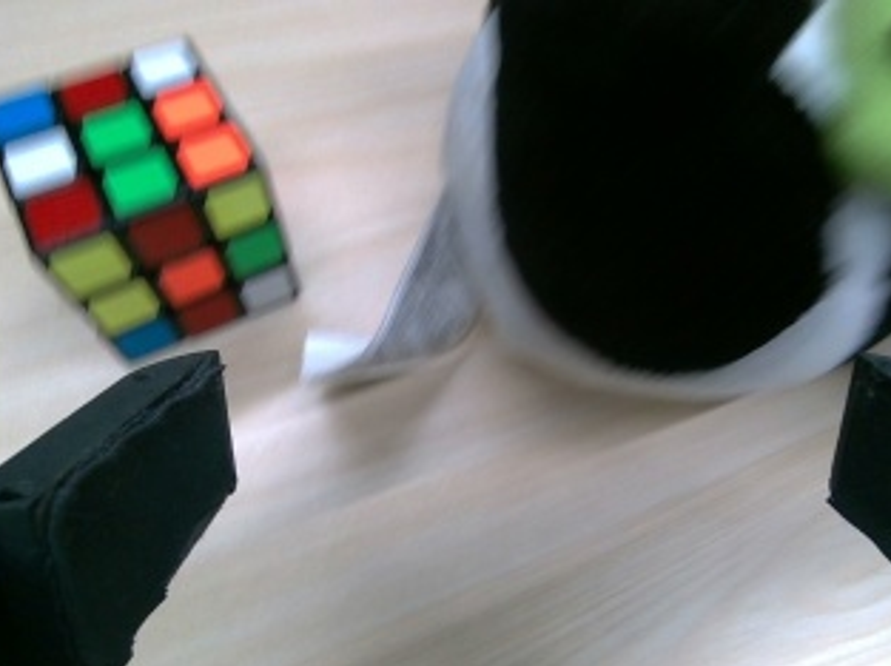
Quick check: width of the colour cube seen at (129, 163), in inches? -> approx. 2.1 in
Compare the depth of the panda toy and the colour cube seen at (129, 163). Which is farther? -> the colour cube
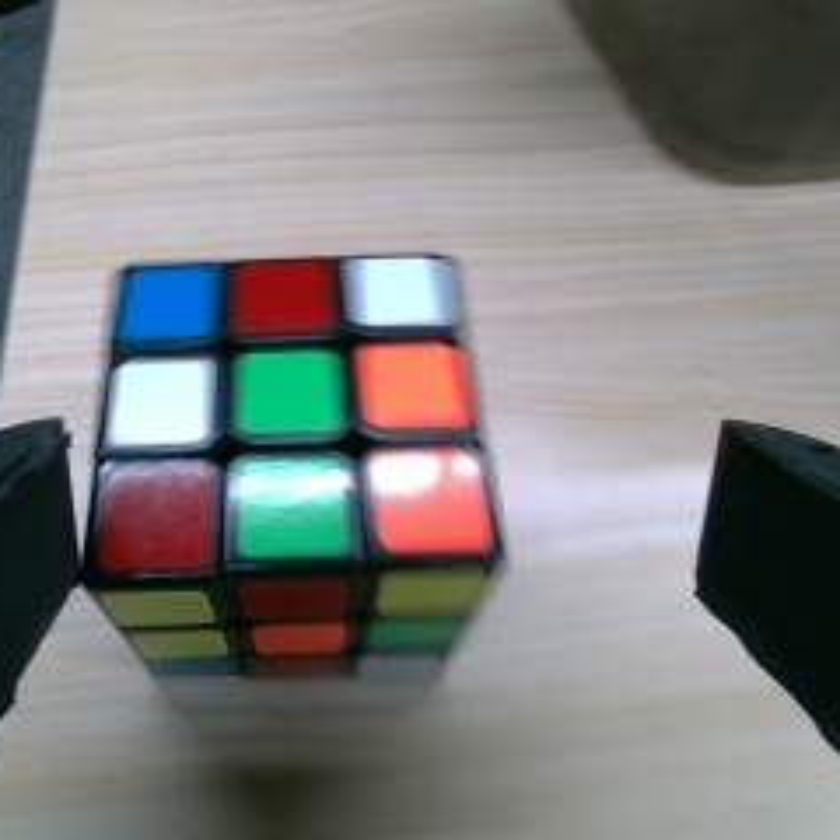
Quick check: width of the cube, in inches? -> approx. 2.1 in
